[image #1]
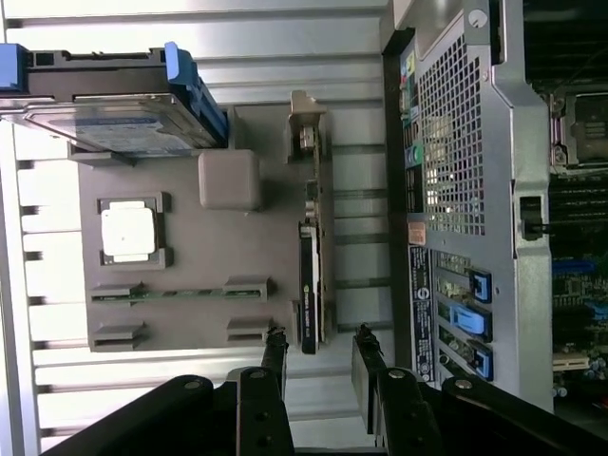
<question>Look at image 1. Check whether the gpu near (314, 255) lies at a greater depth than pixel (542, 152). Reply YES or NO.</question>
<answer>YES</answer>
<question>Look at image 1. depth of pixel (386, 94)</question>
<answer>about 31.2 cm</answer>
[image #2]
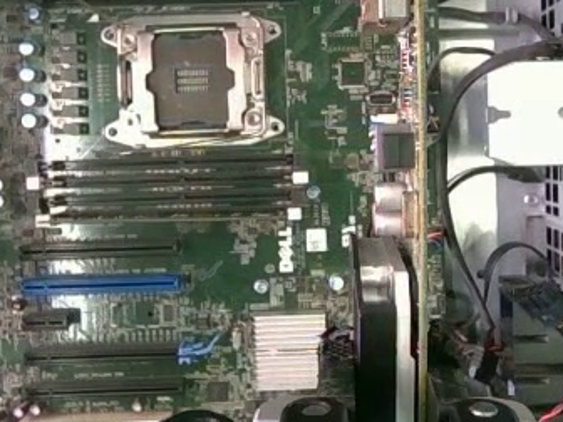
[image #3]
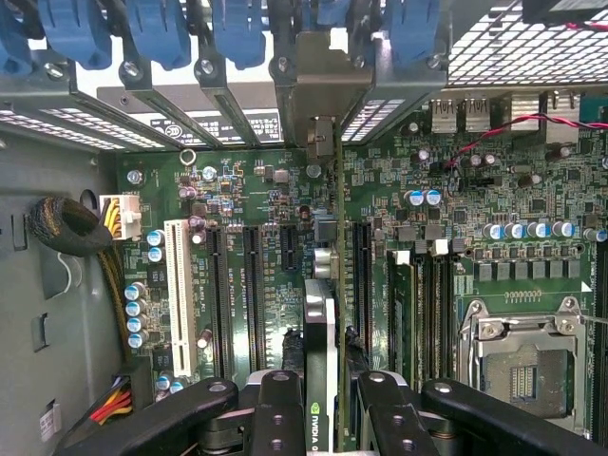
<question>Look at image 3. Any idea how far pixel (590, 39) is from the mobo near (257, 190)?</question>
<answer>about 15.5 cm</answer>
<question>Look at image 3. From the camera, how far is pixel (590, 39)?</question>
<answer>about 12.3 cm</answer>
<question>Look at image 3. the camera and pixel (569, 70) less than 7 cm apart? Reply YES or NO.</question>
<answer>NO</answer>
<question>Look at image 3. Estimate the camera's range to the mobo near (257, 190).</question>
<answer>about 21.1 cm</answer>
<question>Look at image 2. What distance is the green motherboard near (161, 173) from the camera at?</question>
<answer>about 39.0 cm</answer>
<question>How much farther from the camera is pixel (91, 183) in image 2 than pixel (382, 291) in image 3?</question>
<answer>17.8 cm</answer>
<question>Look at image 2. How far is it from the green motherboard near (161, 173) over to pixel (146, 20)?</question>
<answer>about 8.8 cm</answer>
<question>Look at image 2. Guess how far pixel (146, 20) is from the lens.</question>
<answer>about 38.3 cm</answer>
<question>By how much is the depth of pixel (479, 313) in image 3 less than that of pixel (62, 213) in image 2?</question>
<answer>17.8 cm</answer>
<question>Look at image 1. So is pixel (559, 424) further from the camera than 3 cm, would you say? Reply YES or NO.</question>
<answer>YES</answer>
